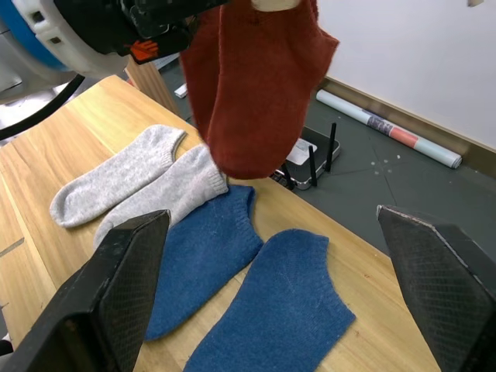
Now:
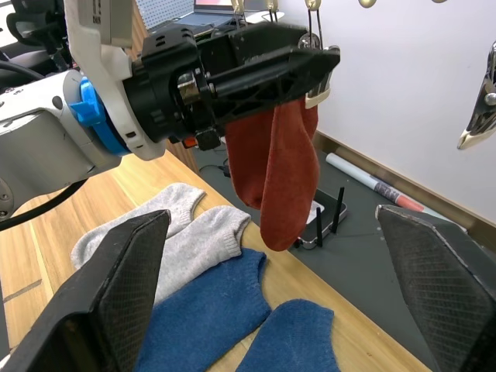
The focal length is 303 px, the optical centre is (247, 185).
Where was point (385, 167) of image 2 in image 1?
[379, 99]
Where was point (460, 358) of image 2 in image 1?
on the gripper
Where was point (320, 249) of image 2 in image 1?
[315, 188]
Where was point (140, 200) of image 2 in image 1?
[118, 147]
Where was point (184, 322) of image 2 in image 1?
[173, 264]
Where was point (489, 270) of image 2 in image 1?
on the gripper
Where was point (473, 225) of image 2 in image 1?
[467, 151]
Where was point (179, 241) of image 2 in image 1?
[162, 184]
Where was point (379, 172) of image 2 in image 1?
[372, 105]
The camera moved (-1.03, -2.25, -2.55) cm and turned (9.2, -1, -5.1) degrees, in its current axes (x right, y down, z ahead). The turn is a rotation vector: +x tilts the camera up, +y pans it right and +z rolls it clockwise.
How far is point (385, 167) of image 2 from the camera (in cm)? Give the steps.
Match in image 1: (379, 99)
Lens distortion: small
With the camera's turn undone = (379, 99) rotated by (-9.2, 1, 5.1) degrees = (386, 161)
Disparity in y = 161 - 167 = -6 px, too small to triangulate
Estimated depth: about 114.1 cm
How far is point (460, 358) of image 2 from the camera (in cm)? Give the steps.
Match in image 1: it moves with the camera, so can't triangulate
Estimated depth: about 6.5 cm
